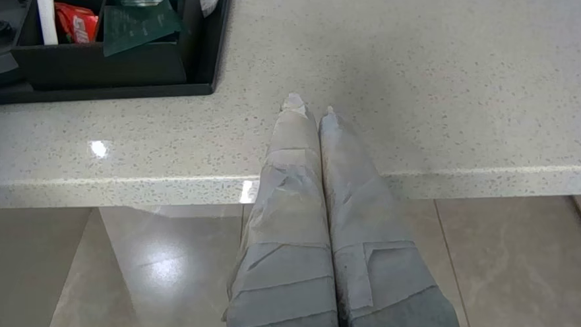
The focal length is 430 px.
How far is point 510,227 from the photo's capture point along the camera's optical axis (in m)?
1.342

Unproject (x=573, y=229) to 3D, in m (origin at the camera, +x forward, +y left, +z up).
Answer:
(1.334, -0.877, -0.205)

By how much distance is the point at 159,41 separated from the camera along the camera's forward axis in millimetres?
381

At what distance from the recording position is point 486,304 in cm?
120.2

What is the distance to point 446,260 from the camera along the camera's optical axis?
1264 mm

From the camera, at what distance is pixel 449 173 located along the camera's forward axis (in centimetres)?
33.1

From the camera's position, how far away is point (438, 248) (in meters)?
1.280

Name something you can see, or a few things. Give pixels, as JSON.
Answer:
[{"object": "tray", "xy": [55, 92]}]

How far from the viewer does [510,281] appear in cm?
123.9

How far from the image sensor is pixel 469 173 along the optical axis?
13.05 inches
